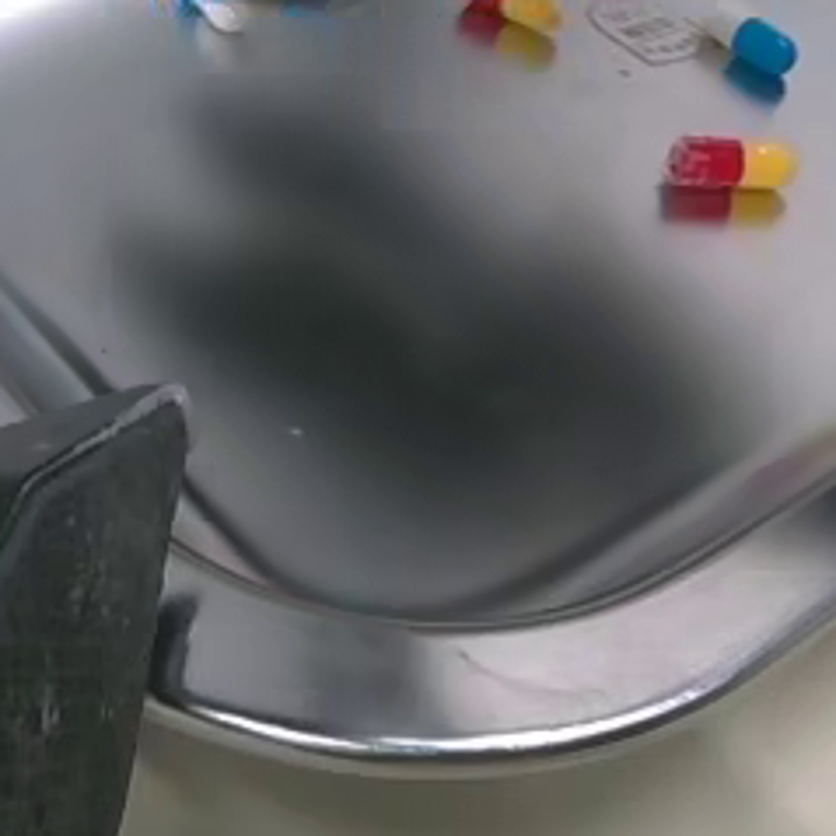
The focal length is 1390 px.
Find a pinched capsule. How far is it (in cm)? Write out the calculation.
Position in the image: (701, 166)
Endpoints: (666, 161), (795, 166)
Apparent span = √((795 − 666)² + (166 − 161)²) = 129 px
True span ≈ 2.0 cm
Distance from the camera = focal length × true span ÷ apparent span = 1390 × 2.0 ÷ 129 = 21.6 cm
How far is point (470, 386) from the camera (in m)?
0.162
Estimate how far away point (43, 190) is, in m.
0.177
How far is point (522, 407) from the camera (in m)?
0.161
